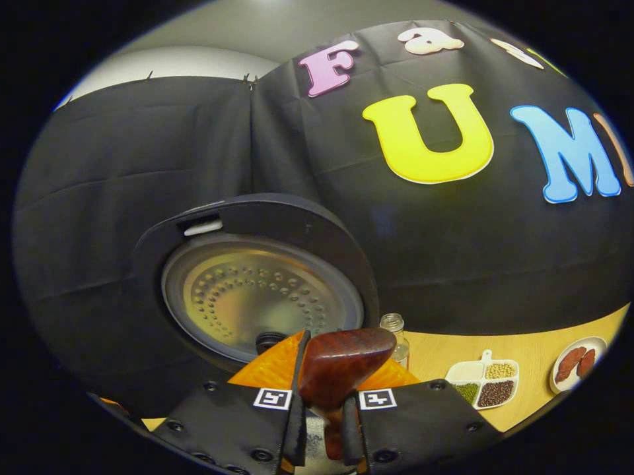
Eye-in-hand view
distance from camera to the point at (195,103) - 681 mm.
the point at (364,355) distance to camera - 59 mm.
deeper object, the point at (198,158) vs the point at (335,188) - The point at (198,158).
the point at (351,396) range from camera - 63 mm.
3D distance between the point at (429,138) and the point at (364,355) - 538 mm.
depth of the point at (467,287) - 408 mm.
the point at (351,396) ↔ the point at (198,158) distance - 926 mm.
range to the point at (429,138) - 410 mm.
